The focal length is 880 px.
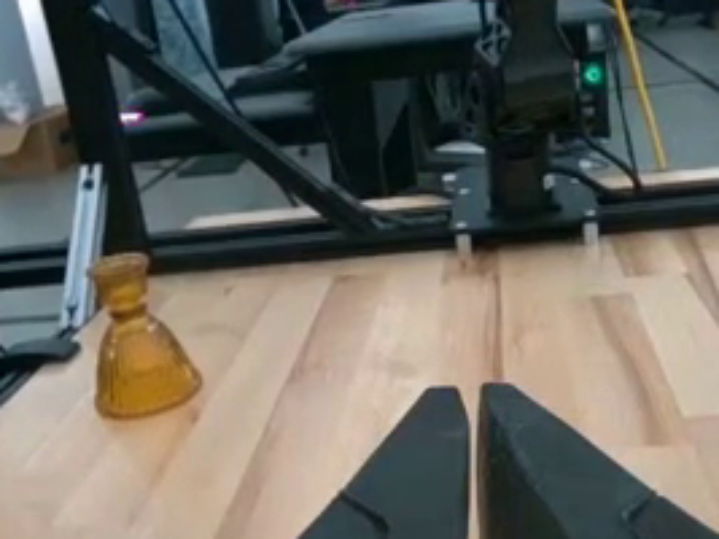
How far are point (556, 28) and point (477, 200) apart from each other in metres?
0.174

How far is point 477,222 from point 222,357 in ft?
0.834

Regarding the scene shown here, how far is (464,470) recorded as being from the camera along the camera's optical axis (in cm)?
8.0

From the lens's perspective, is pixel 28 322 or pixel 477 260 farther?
pixel 28 322

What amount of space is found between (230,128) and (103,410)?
29.2cm

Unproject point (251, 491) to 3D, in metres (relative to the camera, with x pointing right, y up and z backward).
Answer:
(-0.055, -0.114, -0.451)

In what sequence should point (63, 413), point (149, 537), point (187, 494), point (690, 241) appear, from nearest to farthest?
1. point (149, 537)
2. point (187, 494)
3. point (63, 413)
4. point (690, 241)

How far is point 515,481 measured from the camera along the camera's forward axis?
0.081m

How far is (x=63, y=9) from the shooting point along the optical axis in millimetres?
739

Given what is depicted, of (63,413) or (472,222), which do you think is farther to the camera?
(472,222)

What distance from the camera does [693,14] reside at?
5017 mm

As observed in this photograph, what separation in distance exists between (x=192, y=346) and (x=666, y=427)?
1.133 feet

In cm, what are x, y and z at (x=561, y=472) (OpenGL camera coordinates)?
(1.8, -1.8, -7.9)

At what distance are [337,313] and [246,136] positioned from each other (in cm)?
19.4

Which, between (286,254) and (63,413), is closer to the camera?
(63,413)

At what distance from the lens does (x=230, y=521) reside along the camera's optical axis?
0.428m

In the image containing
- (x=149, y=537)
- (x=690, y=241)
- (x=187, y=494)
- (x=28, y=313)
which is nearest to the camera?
(x=149, y=537)

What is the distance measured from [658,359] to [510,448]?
0.464m

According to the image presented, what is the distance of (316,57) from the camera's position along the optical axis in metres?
1.210

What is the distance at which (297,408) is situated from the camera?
0.529 meters

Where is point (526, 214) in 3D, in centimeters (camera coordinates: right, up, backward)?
(14.4, 4.7, -74.5)

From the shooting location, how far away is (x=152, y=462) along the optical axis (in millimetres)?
493

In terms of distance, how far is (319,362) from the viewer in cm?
58.3
